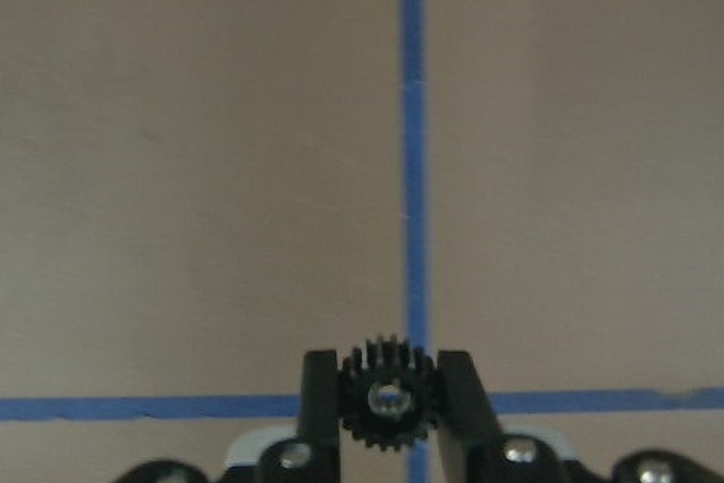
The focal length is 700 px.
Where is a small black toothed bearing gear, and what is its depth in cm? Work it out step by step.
Pixel: (386, 379)
Edges: (340, 393), (435, 393)
Span in the image = 435 - 340 = 95 px
Real span ~ 1.9 cm
Distance = focal length * real span / span in the image = 700 * 1.9 / 95 = 14.0 cm
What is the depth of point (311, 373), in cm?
14.3
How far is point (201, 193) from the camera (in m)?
0.293
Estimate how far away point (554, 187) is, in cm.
29.9
